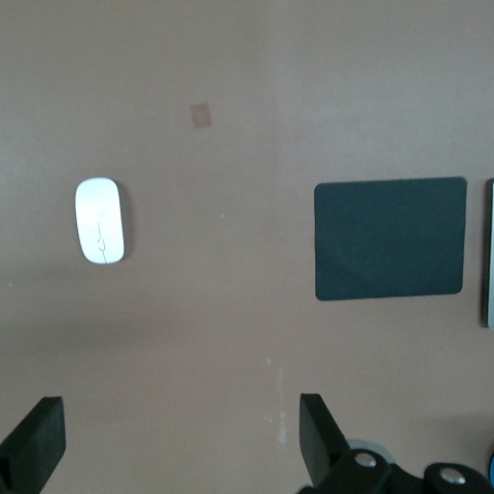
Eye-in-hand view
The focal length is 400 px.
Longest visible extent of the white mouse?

4.4 inches

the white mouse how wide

2.2 inches

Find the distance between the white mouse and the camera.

20.4 inches

